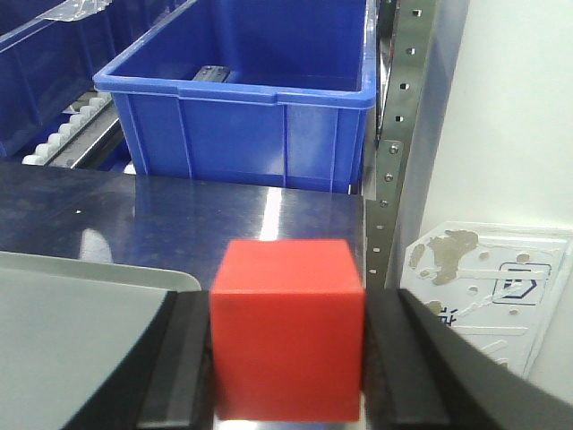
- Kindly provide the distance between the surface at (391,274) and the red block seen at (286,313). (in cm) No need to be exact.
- 87cm
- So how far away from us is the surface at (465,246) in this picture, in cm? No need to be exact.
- 83cm
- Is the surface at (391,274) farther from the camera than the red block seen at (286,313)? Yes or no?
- Yes
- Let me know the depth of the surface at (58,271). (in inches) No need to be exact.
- 17in
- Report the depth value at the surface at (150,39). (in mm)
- 662mm
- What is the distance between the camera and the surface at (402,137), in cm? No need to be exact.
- 68cm
